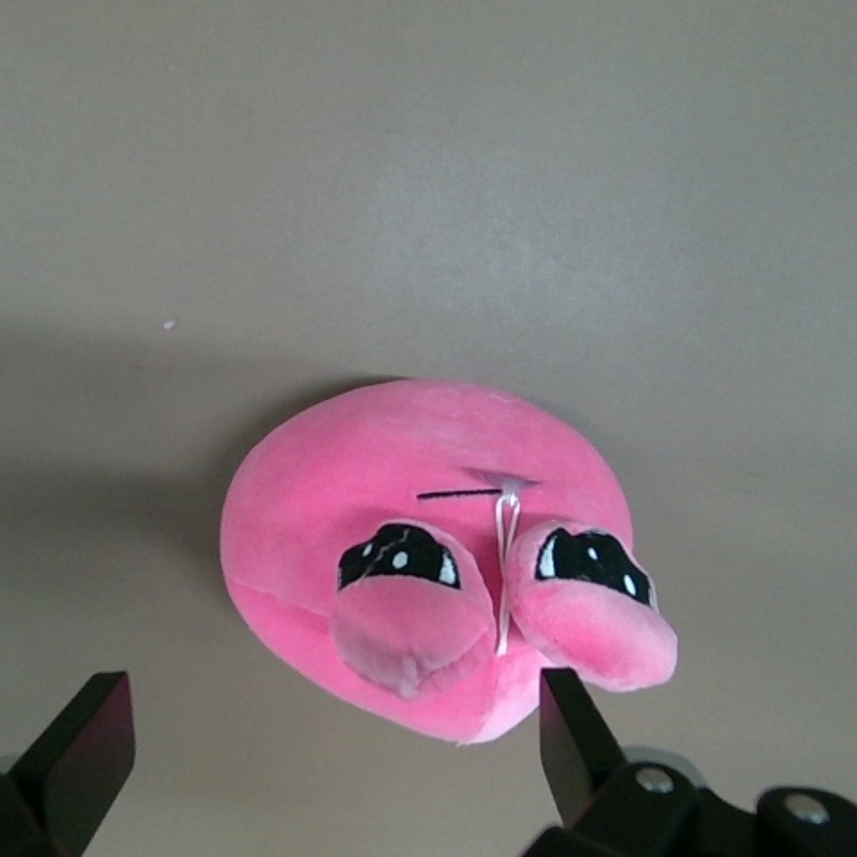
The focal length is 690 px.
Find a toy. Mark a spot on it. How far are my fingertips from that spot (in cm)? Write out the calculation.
Where the fingertips would meet: at (337, 682), depth ~ 16.4 cm
Toy: at (427, 536), depth ~ 22.7 cm
Forward = object depth - fingertip depth = 22.7 - 16.4 = 6.3 cm
Right of the fingertips ~ 2.5 cm
Down from the fingertips ~ -2.5 cm
Straight-line distance = sqrt(forward**2 + right**2 + down**2) = sqrt(6.3**2 + 2.5**2 + (-2.5)**2) = 7.2 cm
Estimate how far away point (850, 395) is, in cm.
39.8
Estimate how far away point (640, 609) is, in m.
0.216
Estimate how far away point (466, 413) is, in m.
0.289
